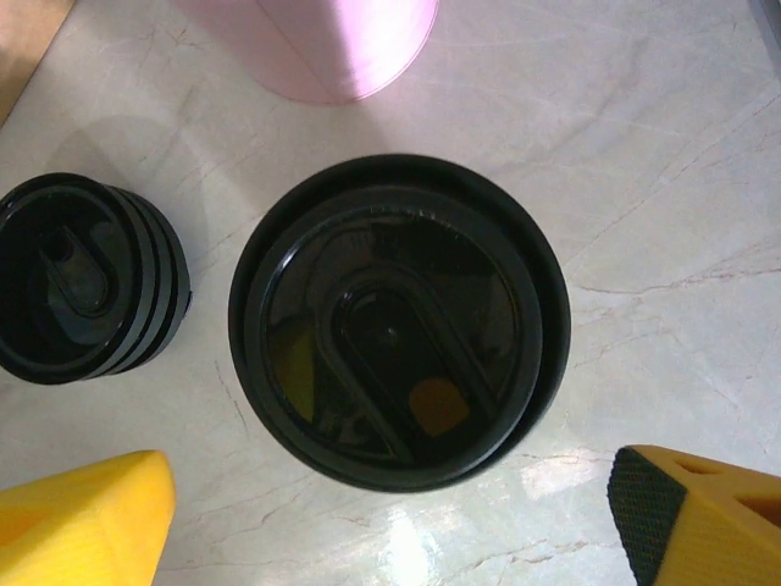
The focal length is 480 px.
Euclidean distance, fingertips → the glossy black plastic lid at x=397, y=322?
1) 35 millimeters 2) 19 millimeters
1) 35 millimeters
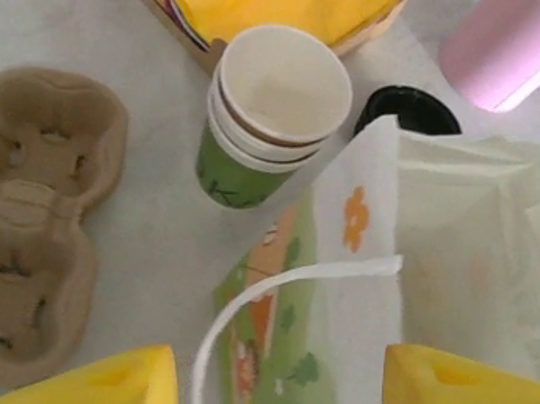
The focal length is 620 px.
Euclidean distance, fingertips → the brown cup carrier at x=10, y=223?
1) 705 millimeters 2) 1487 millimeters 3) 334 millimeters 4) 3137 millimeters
3) 334 millimeters
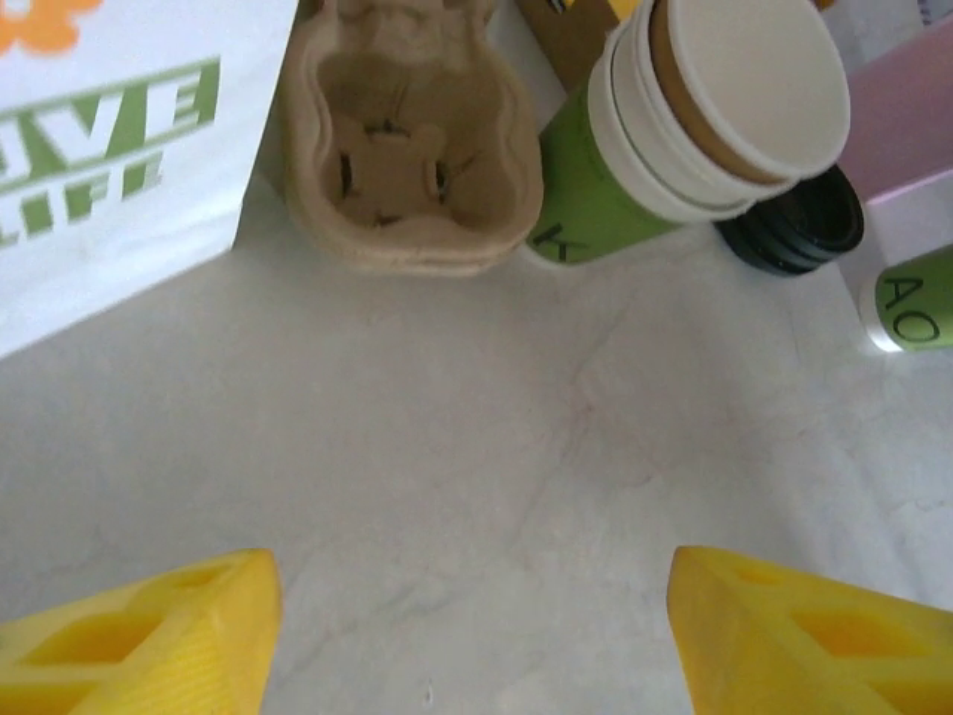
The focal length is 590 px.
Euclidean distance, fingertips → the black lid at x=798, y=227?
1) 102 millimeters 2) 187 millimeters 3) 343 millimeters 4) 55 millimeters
3) 343 millimeters
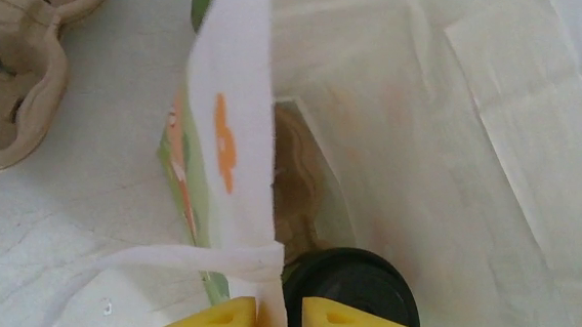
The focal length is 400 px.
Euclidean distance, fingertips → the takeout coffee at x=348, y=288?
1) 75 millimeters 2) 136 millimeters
2) 136 millimeters
